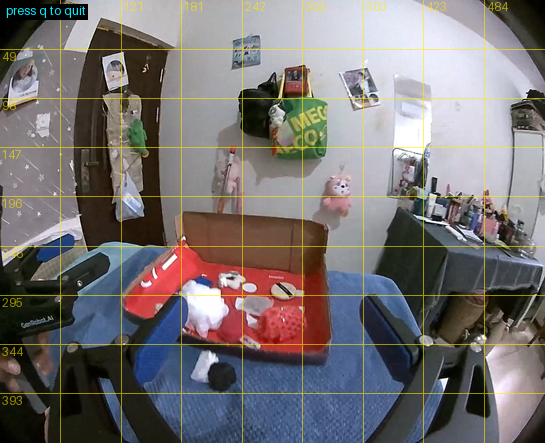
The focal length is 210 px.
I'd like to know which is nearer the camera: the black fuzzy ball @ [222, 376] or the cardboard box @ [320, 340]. The black fuzzy ball.
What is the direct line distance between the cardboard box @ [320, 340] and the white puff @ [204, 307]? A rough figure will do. 19 cm.
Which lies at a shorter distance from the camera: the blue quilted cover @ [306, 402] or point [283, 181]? The blue quilted cover @ [306, 402].
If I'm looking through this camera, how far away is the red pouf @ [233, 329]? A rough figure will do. 30 cm.
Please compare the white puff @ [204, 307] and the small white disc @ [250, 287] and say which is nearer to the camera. The white puff.
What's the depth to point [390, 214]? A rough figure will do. 126 cm.
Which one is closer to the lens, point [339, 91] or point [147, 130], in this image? Point [339, 91].
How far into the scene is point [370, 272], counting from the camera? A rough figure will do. 146 cm.
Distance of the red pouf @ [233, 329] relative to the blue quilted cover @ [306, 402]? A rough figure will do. 16 cm.
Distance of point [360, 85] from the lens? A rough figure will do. 99 cm.
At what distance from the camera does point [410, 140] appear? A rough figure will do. 104 cm.
